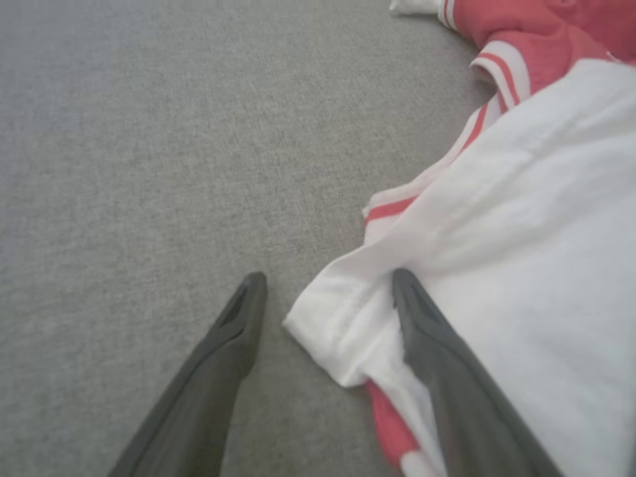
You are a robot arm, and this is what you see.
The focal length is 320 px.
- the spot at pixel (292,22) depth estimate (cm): 20.0
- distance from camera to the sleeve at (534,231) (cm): 9.4
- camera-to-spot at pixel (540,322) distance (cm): 8.5
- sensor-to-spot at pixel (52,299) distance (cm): 9.5
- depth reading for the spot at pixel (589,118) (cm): 9.7
